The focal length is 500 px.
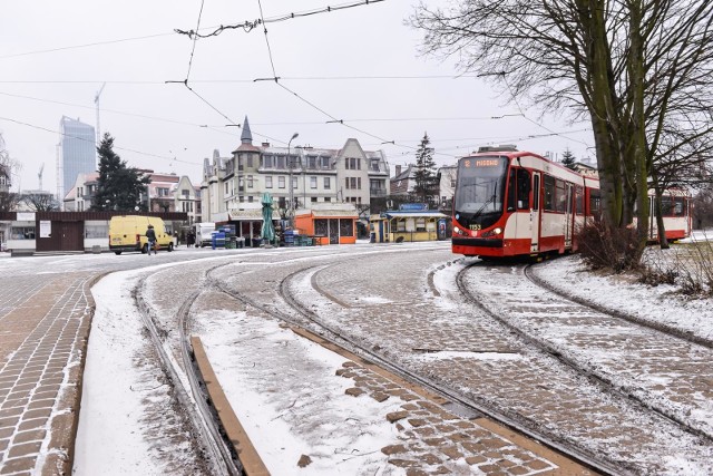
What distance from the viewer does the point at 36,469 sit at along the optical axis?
8.84ft

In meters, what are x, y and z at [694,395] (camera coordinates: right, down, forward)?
(2.70, 1.25, 4.00)

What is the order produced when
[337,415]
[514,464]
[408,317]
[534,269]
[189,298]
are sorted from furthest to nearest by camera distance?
[534,269], [189,298], [408,317], [337,415], [514,464]

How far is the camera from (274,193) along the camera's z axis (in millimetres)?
66938

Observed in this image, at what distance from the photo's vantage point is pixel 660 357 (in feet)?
16.9

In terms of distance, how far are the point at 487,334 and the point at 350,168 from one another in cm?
6627

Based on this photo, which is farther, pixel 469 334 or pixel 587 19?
pixel 587 19

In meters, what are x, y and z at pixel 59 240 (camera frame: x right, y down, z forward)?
(-26.59, 0.20, 44.97)

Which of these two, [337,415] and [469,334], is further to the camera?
[469,334]

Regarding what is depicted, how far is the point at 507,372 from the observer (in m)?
4.66

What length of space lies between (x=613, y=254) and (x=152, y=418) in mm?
10425

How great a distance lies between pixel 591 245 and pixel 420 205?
36616 millimetres

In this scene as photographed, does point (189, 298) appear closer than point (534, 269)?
Yes

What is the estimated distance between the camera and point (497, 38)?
42.4ft

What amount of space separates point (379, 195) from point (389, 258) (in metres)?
56.2

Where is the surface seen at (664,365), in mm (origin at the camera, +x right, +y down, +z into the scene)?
(2979, 1228, 4855)

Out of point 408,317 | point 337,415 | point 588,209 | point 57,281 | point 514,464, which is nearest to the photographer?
point 514,464

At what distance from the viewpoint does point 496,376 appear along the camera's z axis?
15.0 ft

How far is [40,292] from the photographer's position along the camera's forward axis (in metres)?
9.95

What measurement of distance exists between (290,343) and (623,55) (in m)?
13.2

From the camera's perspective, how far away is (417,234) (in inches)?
1886

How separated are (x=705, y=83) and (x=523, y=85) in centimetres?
469

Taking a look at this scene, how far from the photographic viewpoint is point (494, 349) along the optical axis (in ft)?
18.0
